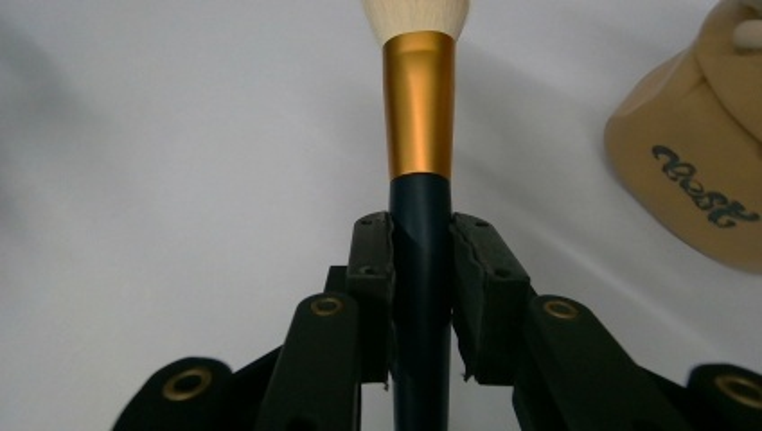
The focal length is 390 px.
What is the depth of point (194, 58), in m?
0.228
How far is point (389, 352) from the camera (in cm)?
7.6
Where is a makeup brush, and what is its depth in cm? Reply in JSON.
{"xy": [416, 26], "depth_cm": 9.2}
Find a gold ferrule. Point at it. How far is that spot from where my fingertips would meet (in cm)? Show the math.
Where the fingertips would meet: pixel (411, 238), depth ≈ 11.2 cm
Gold ferrule: pixel (419, 52), depth ≈ 9.2 cm
Ahead = object depth − fingertip depth = 9.2 − 11.2 = -2.0 cm
Right of the fingertips ≈ 0.0 cm
Down from the fingertips ≈ -4.5 cm
Distance = √(ahead² + right² + down²) = √((-2.0)² + 0.0² + (-4.5)²) = 4.9 cm
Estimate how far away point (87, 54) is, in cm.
25.1
